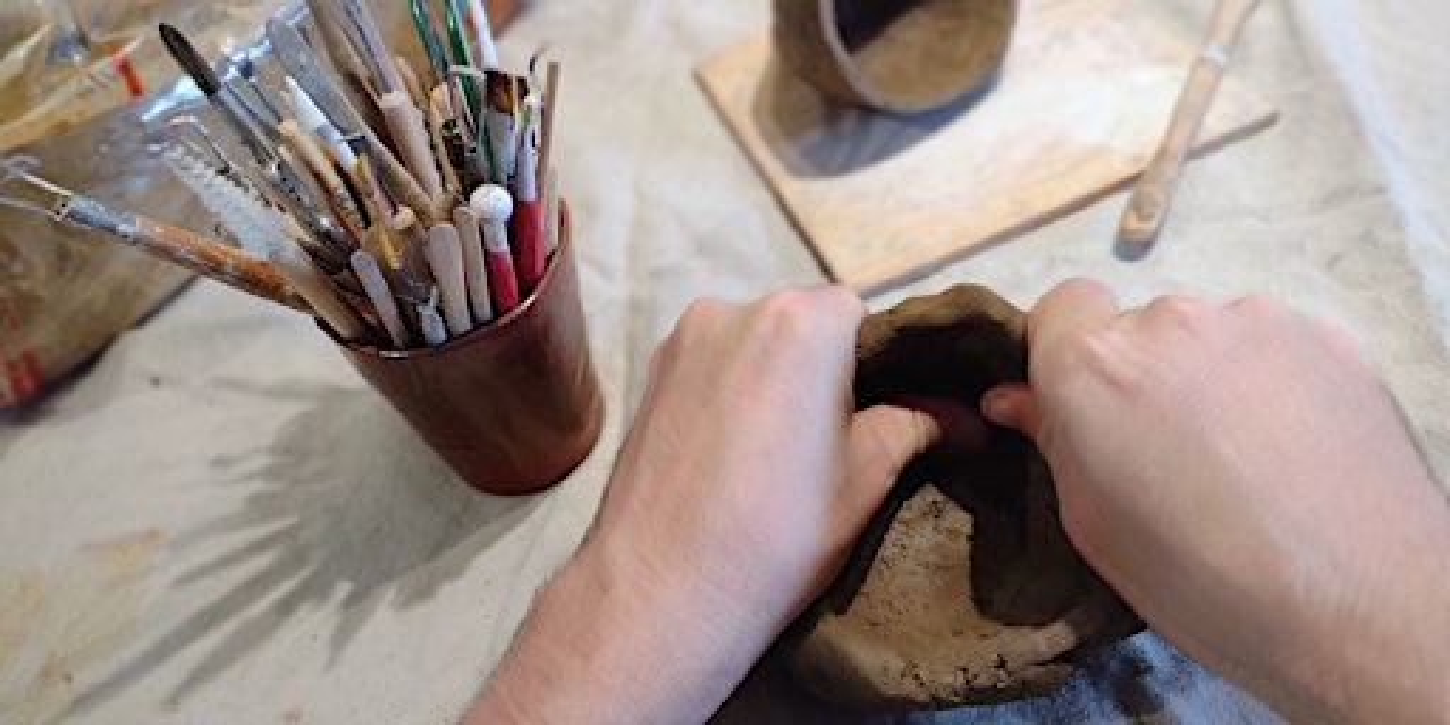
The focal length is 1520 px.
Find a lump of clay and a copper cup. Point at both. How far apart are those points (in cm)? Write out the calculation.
Lump of clay: at (952, 542), depth ≈ 60.4 cm
Copper cup: at (502, 389), depth ≈ 61.4 cm
Offset in the image plane ≈ 19.0 cm
Depth offset = 61.4 − 60.4 = 1.0 cm
Distance = √(offset in the image plane² + depth offset²) = √(19.0² + 1.0²) = 19.0 cm
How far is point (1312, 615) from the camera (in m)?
0.484
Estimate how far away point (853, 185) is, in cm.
80.7
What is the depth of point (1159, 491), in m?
0.503
